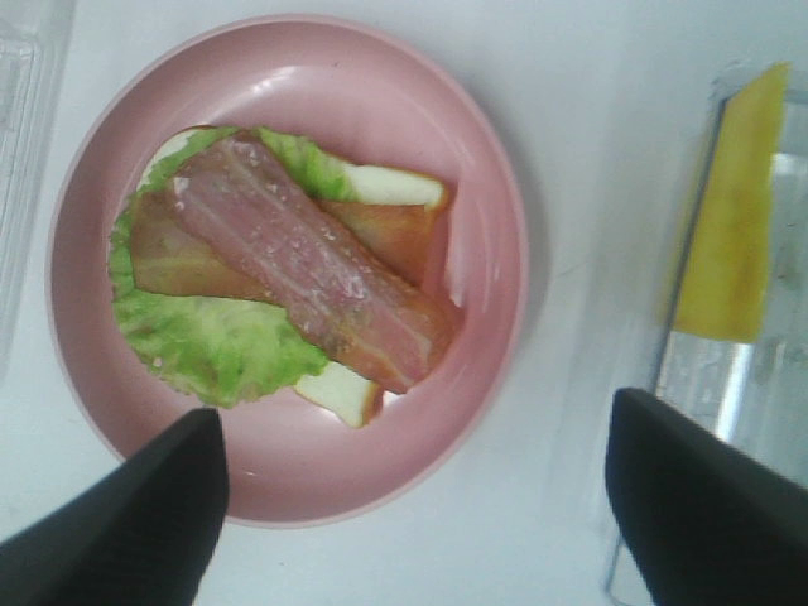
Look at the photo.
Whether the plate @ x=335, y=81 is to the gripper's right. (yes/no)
No
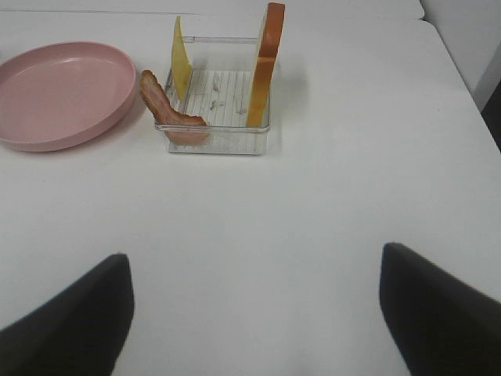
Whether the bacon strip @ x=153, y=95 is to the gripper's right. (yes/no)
No
